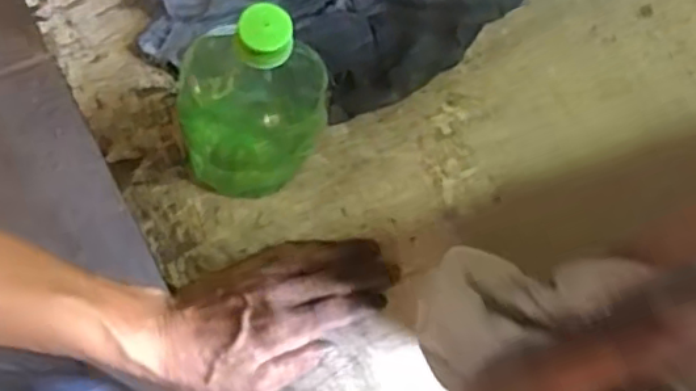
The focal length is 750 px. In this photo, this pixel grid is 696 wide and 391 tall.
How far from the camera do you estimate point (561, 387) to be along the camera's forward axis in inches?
9.72

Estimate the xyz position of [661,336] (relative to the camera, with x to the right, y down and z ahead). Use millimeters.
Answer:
(91, 41, 228)

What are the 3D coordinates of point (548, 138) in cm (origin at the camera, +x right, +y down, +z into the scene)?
(15.5, -4.5, 58.7)

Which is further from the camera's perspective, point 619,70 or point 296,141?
point 619,70

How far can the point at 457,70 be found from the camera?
23.67 inches

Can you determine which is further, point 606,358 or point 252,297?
point 252,297

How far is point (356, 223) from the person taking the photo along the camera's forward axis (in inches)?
21.99

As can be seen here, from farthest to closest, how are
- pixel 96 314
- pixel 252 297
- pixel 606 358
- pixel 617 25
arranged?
1. pixel 617 25
2. pixel 252 297
3. pixel 96 314
4. pixel 606 358

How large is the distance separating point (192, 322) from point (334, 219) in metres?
0.132

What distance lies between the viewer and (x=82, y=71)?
59.2cm

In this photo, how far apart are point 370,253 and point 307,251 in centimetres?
4.9

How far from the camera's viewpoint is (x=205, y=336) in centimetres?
47.7

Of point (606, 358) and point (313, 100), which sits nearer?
point (606, 358)

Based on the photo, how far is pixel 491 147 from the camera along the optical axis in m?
0.584

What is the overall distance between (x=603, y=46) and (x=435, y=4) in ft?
0.468

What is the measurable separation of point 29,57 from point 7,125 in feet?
0.466

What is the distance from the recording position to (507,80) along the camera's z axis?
604 millimetres

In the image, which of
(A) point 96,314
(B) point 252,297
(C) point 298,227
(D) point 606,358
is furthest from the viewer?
(C) point 298,227

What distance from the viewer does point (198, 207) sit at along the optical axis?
0.555 meters

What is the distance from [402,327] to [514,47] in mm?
247

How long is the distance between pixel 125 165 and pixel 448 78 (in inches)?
10.27

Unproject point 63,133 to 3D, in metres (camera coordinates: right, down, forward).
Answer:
(-0.554, -0.122, 1.446)

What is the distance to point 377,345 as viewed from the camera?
53.2 centimetres
